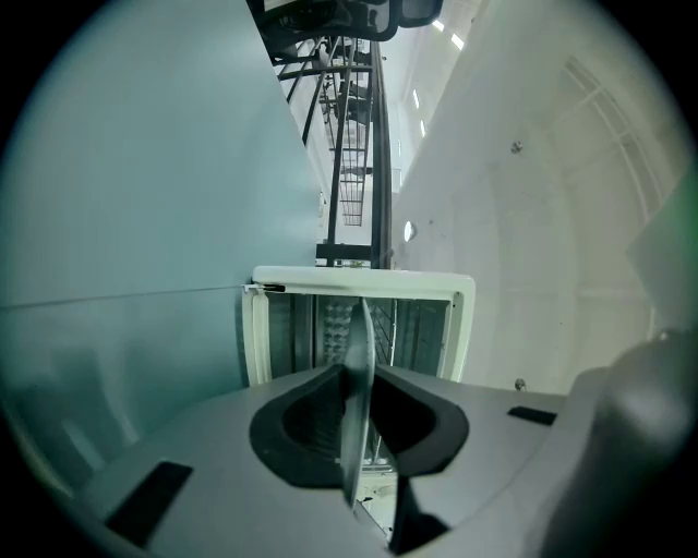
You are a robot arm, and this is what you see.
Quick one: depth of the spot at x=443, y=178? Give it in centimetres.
Approx. 310.5 cm
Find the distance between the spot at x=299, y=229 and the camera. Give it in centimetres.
Approx. 35.0 cm
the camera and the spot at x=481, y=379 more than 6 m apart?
Nope
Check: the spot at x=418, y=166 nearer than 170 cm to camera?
Nope
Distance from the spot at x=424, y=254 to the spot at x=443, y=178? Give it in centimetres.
Approx. 224.0 cm
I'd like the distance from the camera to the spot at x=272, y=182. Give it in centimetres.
Approx. 20.3 cm
